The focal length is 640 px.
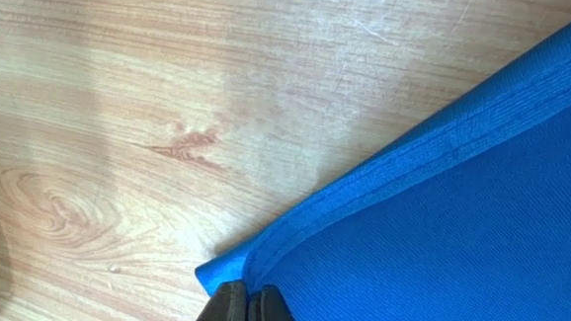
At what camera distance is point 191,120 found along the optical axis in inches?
6.74

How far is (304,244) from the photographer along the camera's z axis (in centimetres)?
17.2

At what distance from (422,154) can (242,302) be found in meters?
0.052

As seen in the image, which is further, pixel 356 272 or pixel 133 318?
pixel 133 318

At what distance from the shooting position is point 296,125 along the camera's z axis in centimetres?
15.8

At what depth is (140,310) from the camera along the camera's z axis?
22.5cm

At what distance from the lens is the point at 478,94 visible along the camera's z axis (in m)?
0.134

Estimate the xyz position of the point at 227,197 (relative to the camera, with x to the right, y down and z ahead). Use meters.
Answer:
(-0.016, 0.010, 0.179)

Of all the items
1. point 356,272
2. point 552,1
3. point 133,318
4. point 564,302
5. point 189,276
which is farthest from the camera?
point 133,318

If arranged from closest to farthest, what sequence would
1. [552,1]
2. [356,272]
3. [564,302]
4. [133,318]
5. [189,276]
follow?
[552,1] → [564,302] → [356,272] → [189,276] → [133,318]

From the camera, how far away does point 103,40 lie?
171 millimetres

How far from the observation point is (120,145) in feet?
0.617

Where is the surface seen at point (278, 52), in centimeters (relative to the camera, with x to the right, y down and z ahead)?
(-0.2, -2.5, 15.1)

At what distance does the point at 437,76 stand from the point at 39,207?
14.9 centimetres

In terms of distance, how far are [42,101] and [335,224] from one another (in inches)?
3.84

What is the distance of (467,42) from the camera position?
132 mm

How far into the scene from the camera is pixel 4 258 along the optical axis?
0.811 feet

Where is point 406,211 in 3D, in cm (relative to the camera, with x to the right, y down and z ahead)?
(2.9, 1.2, 15.4)

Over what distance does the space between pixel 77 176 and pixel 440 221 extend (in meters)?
0.116

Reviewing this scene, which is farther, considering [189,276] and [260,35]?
[189,276]

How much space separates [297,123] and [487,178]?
1.80 inches

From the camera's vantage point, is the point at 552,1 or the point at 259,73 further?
the point at 259,73

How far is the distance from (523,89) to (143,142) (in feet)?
0.338
